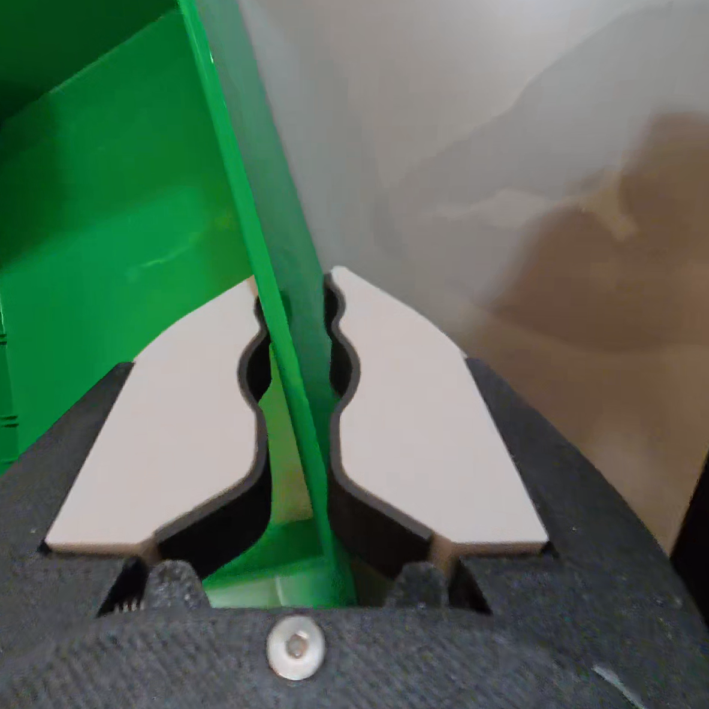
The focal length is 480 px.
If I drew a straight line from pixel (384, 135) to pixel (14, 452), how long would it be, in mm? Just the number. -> 241
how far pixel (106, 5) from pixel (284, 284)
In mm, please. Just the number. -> 219
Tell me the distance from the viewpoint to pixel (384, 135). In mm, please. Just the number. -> 202
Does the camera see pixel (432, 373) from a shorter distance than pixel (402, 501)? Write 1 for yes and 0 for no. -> 0
